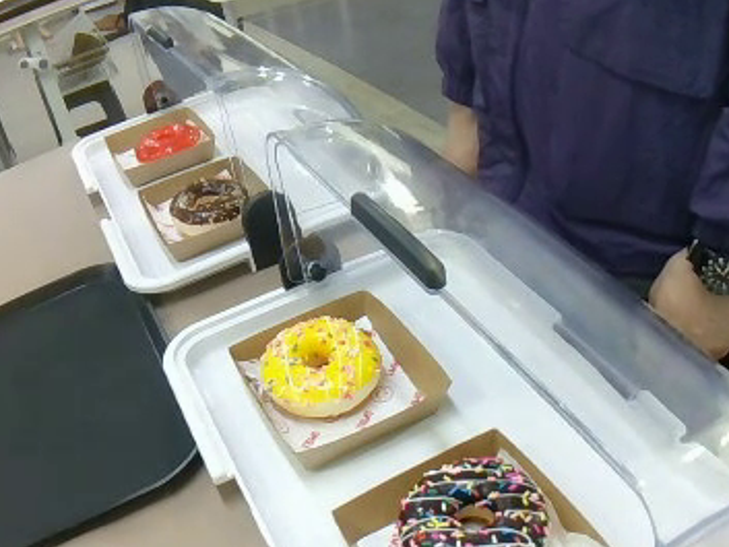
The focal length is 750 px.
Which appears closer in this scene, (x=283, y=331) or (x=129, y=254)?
(x=283, y=331)

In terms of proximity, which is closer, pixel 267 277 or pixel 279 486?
pixel 279 486

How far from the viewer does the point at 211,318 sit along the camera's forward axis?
26.13 inches

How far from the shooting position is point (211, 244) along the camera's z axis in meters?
0.815

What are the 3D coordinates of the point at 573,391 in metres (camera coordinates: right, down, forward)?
(0.151, 0.082, 0.525)

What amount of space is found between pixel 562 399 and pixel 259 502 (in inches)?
9.01

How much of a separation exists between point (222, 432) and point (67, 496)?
146 mm

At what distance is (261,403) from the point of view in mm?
580

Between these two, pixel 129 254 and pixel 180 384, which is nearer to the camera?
pixel 180 384

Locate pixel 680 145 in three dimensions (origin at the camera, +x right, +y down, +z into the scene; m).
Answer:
(0.259, -0.111, 0.581)

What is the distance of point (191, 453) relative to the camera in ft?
1.857

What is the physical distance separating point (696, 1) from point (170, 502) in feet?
1.816

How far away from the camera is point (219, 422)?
0.578m

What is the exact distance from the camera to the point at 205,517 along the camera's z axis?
51.3 cm

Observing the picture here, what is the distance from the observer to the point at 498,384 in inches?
21.73

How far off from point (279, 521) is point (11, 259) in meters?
0.638

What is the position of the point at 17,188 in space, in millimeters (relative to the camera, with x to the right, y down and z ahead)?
(-555, -151, 1128)

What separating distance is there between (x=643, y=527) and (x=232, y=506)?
28.5 cm

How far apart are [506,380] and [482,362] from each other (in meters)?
0.030

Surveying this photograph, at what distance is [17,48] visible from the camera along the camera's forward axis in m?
1.896

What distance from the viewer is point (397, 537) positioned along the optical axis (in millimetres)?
442
